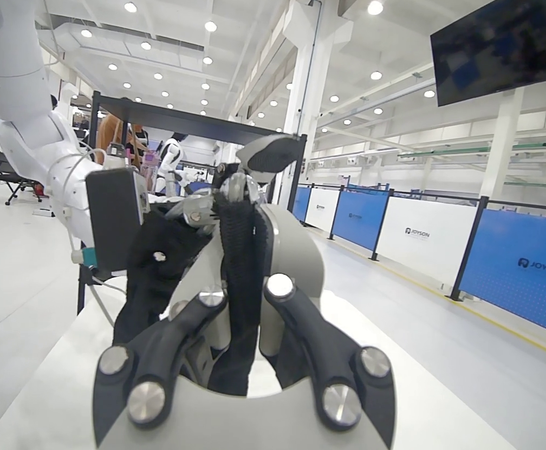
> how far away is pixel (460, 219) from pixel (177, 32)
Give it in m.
Approximately 5.11 metres
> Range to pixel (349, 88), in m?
Approximately 5.03 metres
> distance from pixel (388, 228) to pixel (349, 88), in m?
Approximately 2.95 metres
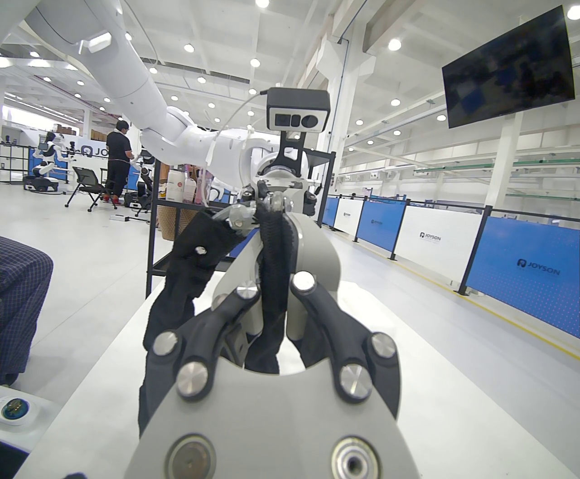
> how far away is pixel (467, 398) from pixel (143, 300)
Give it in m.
Approximately 1.79 metres
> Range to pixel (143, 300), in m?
Approximately 1.56 metres
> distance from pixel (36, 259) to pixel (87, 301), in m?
Approximately 0.90 metres
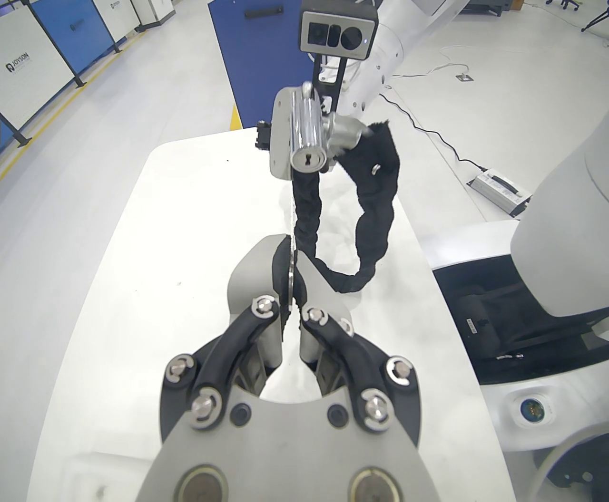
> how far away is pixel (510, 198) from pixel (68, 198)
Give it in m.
Approximately 2.85 metres
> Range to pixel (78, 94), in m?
Approximately 2.86 metres
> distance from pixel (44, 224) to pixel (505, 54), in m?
Approximately 4.42 metres
